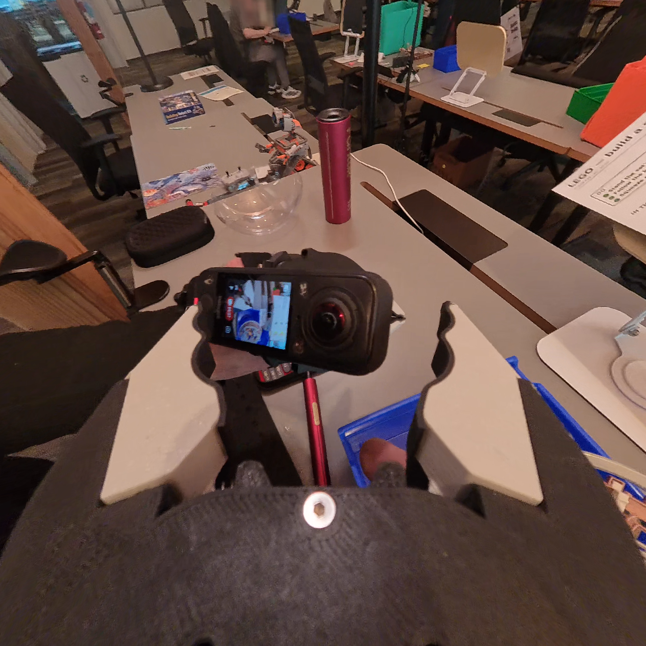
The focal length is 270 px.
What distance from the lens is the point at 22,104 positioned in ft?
4.831

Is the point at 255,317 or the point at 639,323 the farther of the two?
the point at 639,323

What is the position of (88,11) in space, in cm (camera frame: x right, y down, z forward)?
(-280.9, -372.8, 324.8)

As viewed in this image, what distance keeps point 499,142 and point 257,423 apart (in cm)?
204.7

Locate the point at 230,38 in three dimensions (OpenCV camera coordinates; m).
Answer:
(-1.114, -3.432, 3.270)

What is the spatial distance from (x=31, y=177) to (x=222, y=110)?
344.3cm

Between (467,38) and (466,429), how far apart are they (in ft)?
7.854

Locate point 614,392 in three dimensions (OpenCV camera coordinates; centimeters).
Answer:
(38.3, 9.1, 35.6)

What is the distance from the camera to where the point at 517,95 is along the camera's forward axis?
1699mm

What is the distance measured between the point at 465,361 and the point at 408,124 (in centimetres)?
369.5

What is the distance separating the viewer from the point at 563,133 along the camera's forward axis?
137.7 centimetres

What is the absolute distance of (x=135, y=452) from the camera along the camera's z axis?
2.46 inches

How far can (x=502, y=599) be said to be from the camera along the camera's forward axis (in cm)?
4.0

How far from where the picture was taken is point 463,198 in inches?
24.80

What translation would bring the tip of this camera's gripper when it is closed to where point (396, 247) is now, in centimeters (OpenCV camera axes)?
(15.2, -14.1, 40.6)

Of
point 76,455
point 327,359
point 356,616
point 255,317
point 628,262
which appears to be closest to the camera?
point 356,616

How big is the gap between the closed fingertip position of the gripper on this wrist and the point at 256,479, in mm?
108

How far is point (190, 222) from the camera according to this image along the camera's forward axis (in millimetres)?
608

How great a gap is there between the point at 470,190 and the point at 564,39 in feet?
7.145

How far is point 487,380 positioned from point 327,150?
531mm

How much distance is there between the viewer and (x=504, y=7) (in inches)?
168.60

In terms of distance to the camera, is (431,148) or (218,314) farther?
(431,148)

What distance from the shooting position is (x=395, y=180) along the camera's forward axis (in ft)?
2.302

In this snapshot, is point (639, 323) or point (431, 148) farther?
point (431, 148)

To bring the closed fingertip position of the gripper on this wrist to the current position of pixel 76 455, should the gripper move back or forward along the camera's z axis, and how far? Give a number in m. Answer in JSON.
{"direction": "back", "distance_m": 0.091}

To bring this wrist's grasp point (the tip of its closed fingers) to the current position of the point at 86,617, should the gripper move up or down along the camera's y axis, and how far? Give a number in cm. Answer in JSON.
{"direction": "down", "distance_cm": 5.6}

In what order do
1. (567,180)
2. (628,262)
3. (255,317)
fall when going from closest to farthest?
(255,317) < (567,180) < (628,262)
